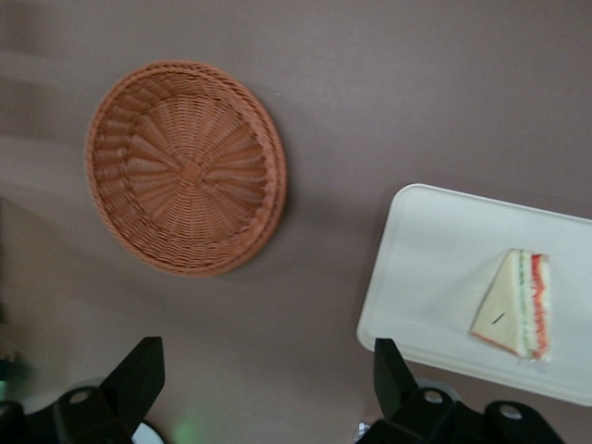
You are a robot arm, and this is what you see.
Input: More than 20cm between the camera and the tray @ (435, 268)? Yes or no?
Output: Yes
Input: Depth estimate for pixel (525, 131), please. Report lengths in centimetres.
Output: The estimated depth of pixel (525, 131) from the camera is 45.7cm.
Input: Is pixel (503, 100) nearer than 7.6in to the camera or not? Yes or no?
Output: No
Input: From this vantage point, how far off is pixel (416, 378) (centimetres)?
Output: The distance from the camera to pixel (416, 378) is 56.4cm.
